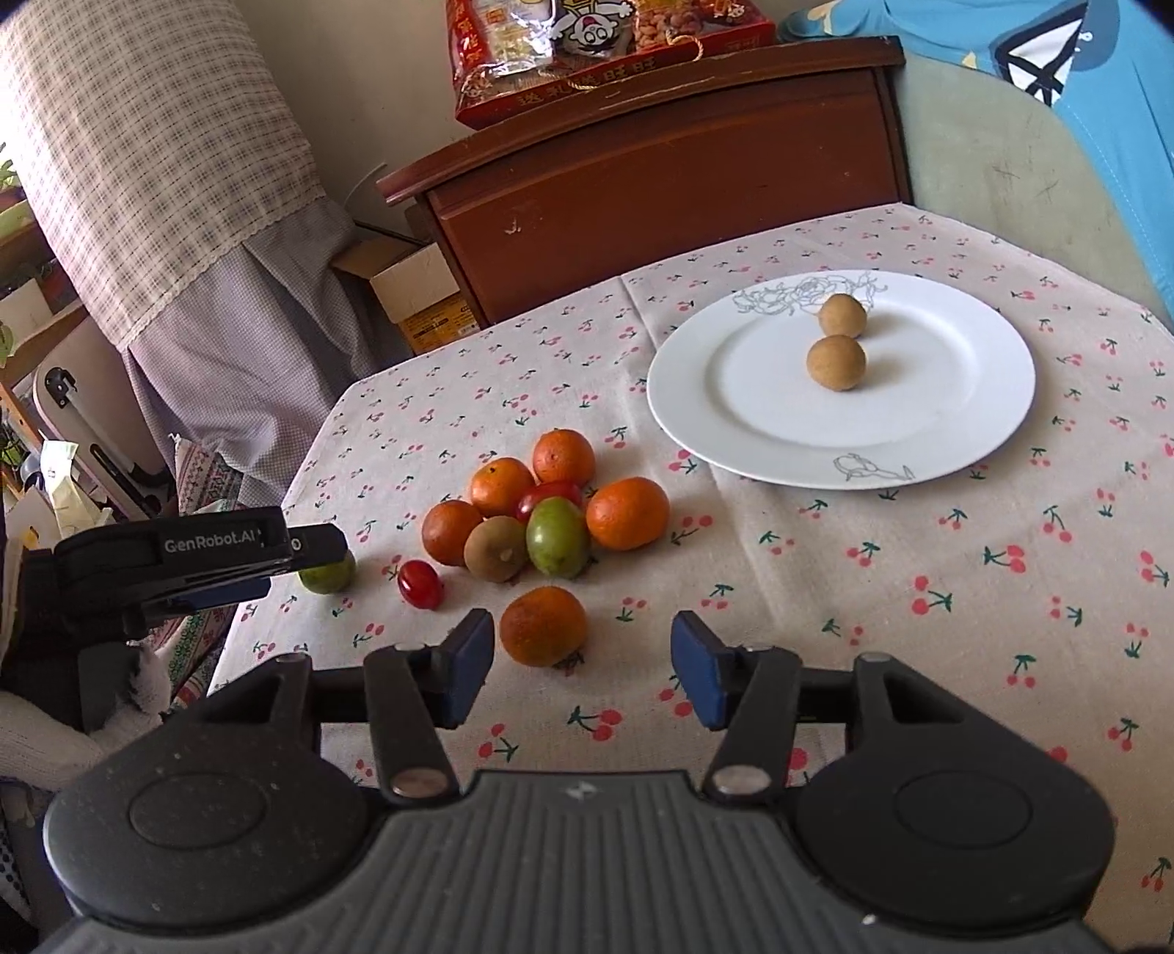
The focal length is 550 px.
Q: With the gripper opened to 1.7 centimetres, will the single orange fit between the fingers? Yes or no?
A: no
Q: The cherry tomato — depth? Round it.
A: 23 centimetres
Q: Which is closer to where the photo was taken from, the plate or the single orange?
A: the single orange
